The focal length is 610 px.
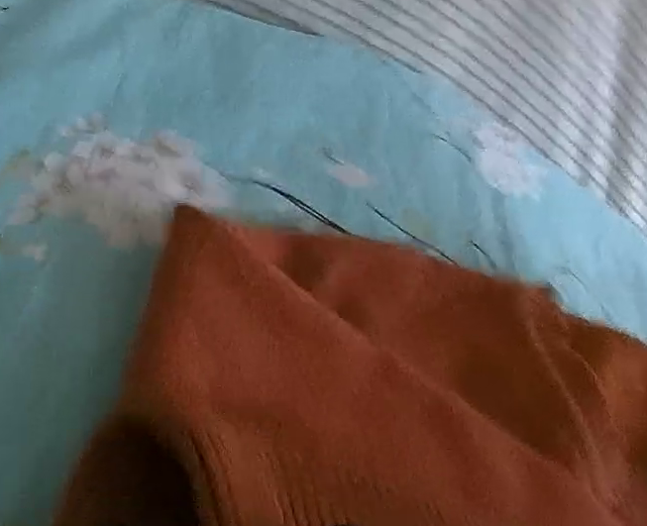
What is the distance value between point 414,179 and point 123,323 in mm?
174

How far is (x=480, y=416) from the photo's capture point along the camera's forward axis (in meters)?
0.187

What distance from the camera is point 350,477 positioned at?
14.5cm

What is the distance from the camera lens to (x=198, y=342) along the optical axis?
5.99 inches

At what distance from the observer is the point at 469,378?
21.1 cm

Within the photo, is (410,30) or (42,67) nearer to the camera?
(42,67)

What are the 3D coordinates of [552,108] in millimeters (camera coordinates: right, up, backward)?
(153, 106, -379)

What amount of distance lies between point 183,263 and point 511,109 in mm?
284

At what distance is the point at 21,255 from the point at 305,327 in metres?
0.087

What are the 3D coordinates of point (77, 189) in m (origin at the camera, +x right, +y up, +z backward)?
(-0.081, 0.027, -0.192)

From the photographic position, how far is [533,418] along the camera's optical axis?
0.210 meters

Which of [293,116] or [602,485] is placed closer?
[602,485]

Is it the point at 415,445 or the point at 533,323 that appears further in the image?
the point at 533,323

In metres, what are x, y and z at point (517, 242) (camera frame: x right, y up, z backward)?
(0.103, 0.014, -0.315)

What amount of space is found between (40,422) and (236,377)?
51mm

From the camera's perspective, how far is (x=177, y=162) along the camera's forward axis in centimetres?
22.4

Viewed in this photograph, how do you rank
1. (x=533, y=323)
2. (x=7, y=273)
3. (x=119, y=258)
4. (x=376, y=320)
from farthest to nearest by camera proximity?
(x=533, y=323)
(x=376, y=320)
(x=119, y=258)
(x=7, y=273)

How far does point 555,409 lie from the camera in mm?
214

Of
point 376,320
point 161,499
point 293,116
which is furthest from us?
point 293,116

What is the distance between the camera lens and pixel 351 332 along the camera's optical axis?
0.183m

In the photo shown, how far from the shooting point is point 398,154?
0.301 metres

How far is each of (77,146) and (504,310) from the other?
17.5 centimetres

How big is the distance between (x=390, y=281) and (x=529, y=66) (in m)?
0.219
